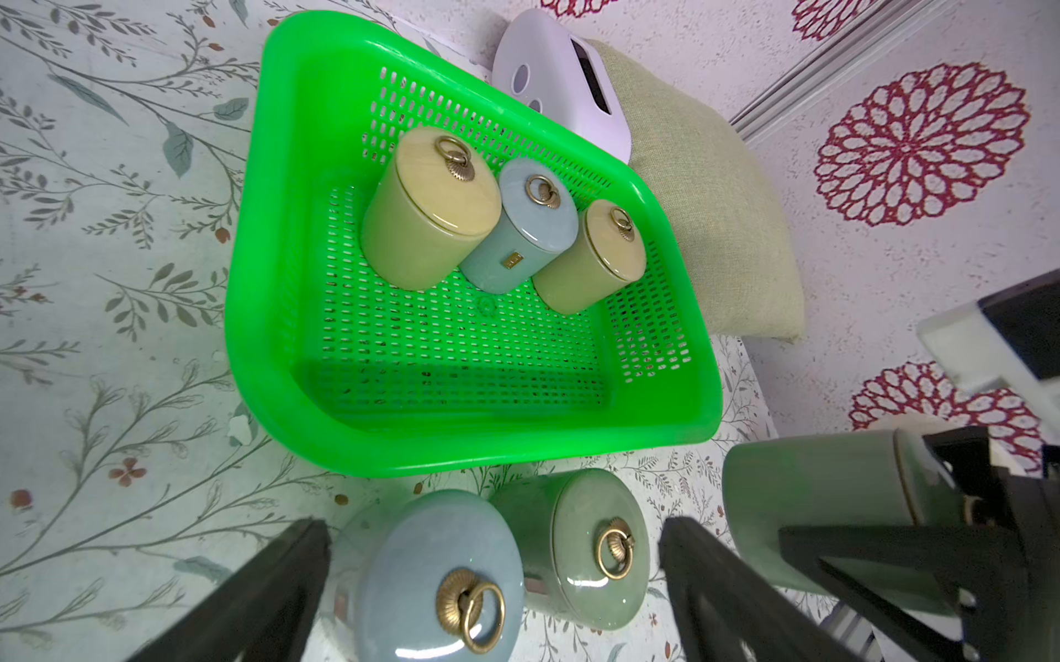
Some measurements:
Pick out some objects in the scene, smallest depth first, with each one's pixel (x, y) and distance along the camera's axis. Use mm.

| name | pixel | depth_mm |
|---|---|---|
| blue ceramic jar | [438, 575] | 155 |
| yellow ceramic jar | [436, 198] | 229 |
| green plastic basket | [354, 372] | 252 |
| blue ceramic jar | [538, 222] | 279 |
| yellow ceramic jar | [608, 254] | 322 |
| white plastic device | [539, 63] | 404 |
| beige cushion | [727, 220] | 413 |

